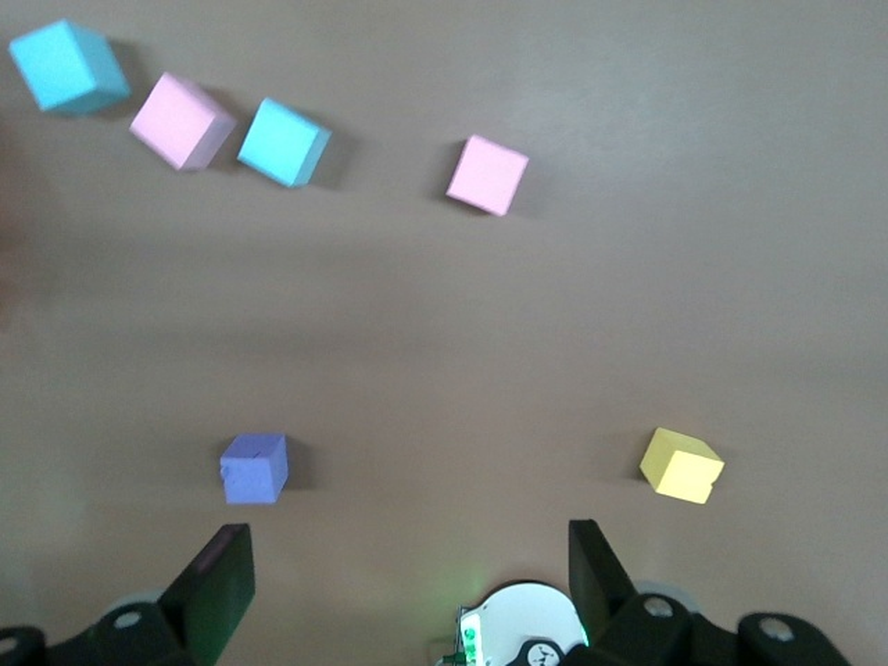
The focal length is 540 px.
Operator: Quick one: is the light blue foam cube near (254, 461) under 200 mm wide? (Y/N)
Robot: Y
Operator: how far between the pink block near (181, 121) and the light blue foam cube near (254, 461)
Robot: 365 mm
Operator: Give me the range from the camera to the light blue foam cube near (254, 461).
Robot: 610 mm
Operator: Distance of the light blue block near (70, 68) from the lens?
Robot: 503 mm
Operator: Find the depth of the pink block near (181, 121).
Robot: 515 mm
